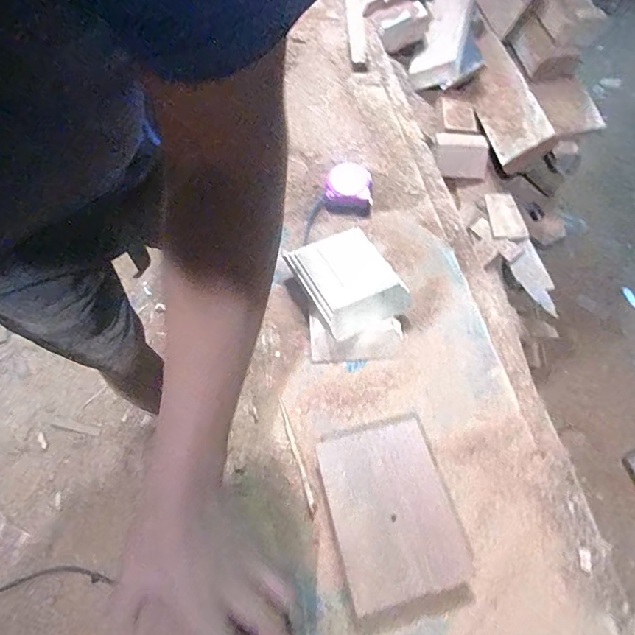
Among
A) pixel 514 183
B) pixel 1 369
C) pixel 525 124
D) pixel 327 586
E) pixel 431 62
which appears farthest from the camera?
pixel 1 369

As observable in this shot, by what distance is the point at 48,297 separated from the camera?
0.564m

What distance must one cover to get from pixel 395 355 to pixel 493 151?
626mm

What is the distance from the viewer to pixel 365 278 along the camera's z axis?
55.2 cm

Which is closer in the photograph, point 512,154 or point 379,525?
point 379,525

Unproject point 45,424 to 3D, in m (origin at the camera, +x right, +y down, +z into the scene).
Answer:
(-0.725, 0.286, 1.194)

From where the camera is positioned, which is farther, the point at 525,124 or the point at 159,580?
the point at 525,124

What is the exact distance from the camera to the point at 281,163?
0.307 metres

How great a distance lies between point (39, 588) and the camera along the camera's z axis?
101.5 cm

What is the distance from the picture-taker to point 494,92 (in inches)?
38.22

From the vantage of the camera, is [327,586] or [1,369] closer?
[327,586]

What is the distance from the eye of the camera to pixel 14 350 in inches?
51.86

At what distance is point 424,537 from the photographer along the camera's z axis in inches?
16.16

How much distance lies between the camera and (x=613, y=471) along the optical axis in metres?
1.282

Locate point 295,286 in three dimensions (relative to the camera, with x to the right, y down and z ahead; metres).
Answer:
(-0.030, -0.042, 0.617)

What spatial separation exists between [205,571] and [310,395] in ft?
0.752

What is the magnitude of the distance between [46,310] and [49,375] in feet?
2.729

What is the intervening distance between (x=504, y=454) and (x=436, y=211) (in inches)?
14.81

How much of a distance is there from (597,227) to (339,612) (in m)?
1.824

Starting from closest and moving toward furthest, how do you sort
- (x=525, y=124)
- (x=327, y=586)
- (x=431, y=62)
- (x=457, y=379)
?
1. (x=327, y=586)
2. (x=457, y=379)
3. (x=525, y=124)
4. (x=431, y=62)

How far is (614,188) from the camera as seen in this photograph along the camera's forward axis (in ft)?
6.061

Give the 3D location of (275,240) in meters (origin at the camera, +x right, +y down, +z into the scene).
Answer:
(-0.031, -0.056, 0.323)

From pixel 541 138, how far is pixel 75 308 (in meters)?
0.881
